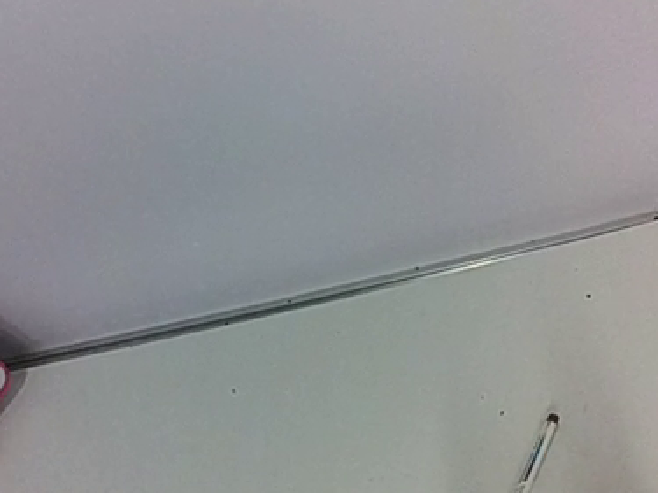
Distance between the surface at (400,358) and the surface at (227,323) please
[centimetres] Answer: 23.7
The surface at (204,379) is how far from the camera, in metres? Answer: 0.626
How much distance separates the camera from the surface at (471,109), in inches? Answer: 21.0
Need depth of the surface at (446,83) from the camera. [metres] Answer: 0.520
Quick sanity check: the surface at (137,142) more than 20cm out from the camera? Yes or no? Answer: Yes
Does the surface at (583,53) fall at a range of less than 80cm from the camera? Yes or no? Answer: Yes
